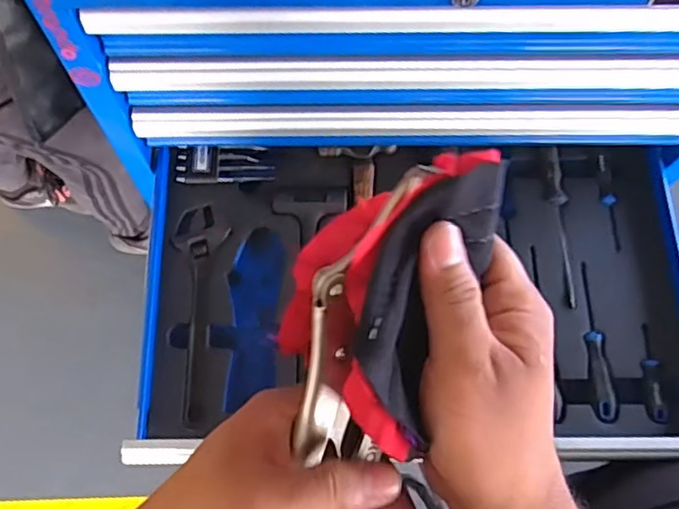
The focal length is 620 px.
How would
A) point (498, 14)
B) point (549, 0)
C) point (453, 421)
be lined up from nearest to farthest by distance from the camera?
point (453, 421)
point (549, 0)
point (498, 14)

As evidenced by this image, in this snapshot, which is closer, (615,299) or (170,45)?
(170,45)

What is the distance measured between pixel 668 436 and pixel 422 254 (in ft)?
1.71

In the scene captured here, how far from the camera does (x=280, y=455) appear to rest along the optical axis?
0.28 metres

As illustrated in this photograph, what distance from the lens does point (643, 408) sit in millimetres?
669

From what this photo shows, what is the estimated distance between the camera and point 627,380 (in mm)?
683

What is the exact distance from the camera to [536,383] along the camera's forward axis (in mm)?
259

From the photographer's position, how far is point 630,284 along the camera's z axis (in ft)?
2.35

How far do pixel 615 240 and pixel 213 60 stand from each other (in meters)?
0.49

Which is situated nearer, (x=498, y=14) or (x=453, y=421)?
(x=453, y=421)

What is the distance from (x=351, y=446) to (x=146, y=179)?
1.674 feet

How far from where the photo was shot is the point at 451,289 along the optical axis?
10.08 inches

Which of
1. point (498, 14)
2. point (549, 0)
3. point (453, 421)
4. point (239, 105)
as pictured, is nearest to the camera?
point (453, 421)

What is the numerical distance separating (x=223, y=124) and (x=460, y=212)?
0.49m

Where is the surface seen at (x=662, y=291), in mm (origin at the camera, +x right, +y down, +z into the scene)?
(357, 41, 708)

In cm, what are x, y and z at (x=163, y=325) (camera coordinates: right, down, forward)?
(-19.7, 8.0, 68.9)

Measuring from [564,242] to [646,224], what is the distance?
0.313 ft

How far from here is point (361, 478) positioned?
0.26 m

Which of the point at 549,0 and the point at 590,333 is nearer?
the point at 549,0

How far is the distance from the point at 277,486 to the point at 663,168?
684 mm

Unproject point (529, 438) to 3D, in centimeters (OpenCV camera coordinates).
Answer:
(7.7, 7.5, 25.8)

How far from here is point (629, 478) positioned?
1.943 feet

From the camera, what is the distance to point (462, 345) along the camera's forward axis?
0.25 meters
